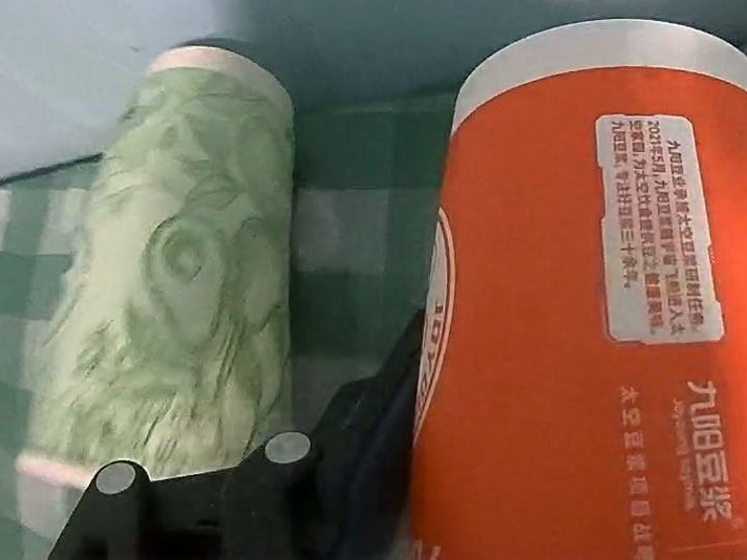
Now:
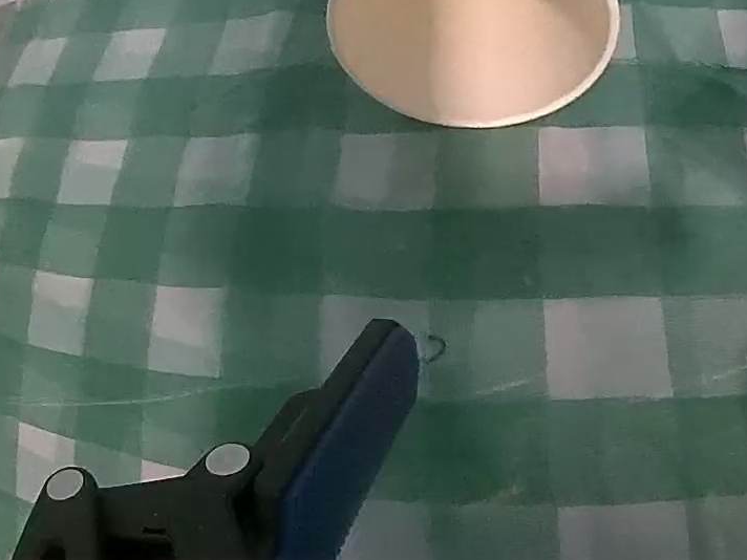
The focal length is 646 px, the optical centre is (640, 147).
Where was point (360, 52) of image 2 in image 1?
hidden
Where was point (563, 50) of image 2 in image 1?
hidden
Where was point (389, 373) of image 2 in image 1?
on the gripper
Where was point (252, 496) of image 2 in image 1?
on the gripper
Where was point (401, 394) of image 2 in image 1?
on the gripper
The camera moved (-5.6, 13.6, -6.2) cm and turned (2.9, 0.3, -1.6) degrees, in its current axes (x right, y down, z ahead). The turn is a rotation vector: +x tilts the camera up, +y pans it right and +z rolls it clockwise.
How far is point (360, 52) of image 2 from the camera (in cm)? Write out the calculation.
Same point in image 1: hidden, so can't triangulate
Depth ~ 18.6 cm
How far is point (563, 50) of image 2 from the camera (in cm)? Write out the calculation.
Same point in image 1: hidden, so can't triangulate
Depth ~ 20.9 cm
